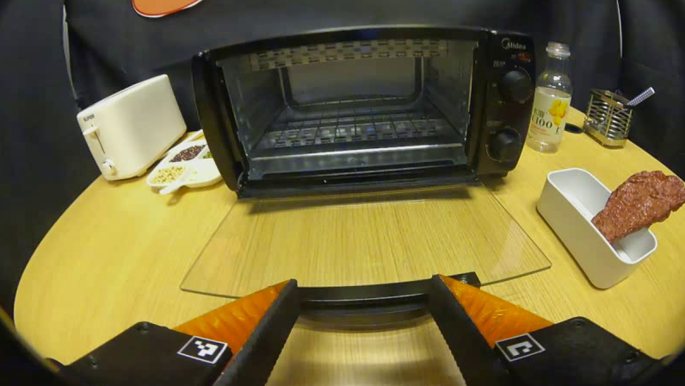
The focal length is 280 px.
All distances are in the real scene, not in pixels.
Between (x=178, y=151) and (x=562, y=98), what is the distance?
61.9 centimetres

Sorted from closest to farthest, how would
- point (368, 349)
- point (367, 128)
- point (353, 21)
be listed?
point (368, 349) → point (367, 128) → point (353, 21)

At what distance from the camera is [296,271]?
0.226 metres

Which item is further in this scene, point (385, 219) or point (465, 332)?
point (385, 219)

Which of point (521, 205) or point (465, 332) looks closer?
point (465, 332)

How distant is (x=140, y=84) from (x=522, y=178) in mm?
627

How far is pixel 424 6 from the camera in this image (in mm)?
448

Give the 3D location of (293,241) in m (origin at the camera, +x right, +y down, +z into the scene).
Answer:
(-0.047, 0.053, 0.256)

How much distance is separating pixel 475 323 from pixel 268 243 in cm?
20.7

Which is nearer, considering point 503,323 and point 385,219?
point 503,323

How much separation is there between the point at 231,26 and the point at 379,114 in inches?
16.11

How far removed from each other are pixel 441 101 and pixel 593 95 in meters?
0.327

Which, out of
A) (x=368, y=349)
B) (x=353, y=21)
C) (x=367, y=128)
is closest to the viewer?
(x=368, y=349)

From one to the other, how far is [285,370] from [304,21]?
63.1 cm

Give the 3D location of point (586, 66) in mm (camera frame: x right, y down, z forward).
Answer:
(729, -412, 490)

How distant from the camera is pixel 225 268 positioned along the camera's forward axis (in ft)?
0.765

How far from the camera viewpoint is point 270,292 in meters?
0.135

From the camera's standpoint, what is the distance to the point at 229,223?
0.286 meters

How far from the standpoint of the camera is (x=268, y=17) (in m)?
0.457

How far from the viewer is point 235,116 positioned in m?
0.263

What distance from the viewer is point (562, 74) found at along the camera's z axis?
25.2 cm

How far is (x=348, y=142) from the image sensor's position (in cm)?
32.0

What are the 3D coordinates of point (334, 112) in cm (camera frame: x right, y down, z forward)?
(-1.5, -14.6, 42.3)
